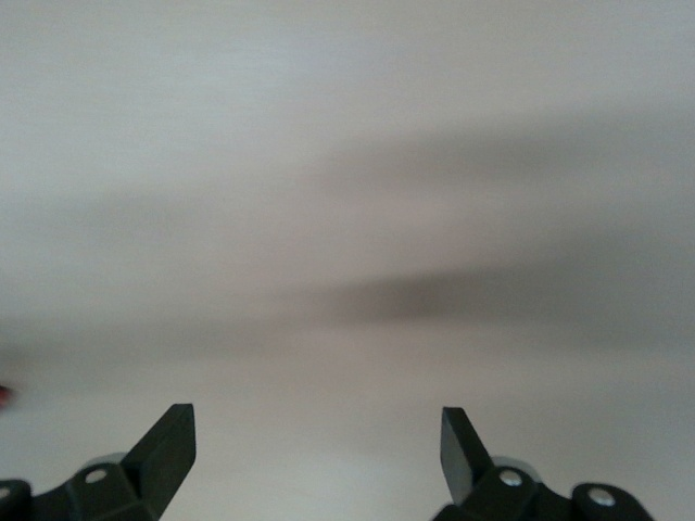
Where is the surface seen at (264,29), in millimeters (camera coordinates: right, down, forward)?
(-47, -126, 226)

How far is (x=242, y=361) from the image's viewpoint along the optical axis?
30.4 cm

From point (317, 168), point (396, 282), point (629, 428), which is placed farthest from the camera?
point (629, 428)

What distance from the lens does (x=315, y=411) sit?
12.40 inches

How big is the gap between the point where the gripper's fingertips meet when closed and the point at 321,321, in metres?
0.126

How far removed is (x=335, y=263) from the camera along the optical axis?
0.272 meters

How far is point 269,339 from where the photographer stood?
29.6 centimetres

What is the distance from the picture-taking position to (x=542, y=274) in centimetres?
26.3

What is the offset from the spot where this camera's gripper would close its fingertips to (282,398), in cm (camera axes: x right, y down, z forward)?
(-3.9, 4.2, 14.9)

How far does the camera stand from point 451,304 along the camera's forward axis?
0.903ft

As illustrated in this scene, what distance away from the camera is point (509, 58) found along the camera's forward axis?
0.728 feet

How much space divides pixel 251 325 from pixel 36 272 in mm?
155

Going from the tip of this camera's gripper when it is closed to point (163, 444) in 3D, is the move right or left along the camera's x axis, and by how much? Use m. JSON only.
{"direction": "left", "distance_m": 0.044}

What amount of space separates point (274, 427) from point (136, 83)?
0.254 metres

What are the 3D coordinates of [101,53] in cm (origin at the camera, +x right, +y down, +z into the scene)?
(-14.2, -11.9, 23.7)

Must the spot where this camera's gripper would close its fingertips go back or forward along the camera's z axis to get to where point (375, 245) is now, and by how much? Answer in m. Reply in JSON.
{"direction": "forward", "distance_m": 0.102}

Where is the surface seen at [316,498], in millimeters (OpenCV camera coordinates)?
(-28, 196, 346)

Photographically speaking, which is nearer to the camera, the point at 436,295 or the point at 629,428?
the point at 436,295

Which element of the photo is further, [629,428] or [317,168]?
[629,428]

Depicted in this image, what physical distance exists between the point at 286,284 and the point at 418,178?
0.110 meters

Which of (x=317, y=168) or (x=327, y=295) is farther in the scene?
(x=327, y=295)

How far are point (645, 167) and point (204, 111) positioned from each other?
255 millimetres

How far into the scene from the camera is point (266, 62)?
0.762ft

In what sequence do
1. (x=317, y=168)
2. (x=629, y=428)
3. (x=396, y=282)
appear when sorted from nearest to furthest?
(x=317, y=168) → (x=396, y=282) → (x=629, y=428)

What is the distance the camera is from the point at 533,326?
276 mm

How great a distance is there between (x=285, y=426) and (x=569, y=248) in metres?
0.237

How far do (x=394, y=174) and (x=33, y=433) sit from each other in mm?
359
